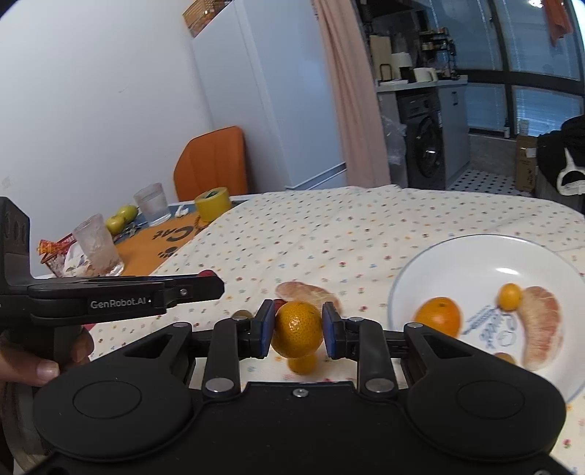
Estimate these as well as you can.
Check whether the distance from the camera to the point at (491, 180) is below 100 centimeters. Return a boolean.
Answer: False
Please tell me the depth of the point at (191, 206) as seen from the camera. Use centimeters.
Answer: 69.4 centimeters
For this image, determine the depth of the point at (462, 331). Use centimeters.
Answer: 20.1 centimeters
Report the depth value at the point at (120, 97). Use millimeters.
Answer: 958 millimeters
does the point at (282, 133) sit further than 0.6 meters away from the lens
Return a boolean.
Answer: True
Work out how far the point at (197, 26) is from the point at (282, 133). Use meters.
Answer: 0.788 meters
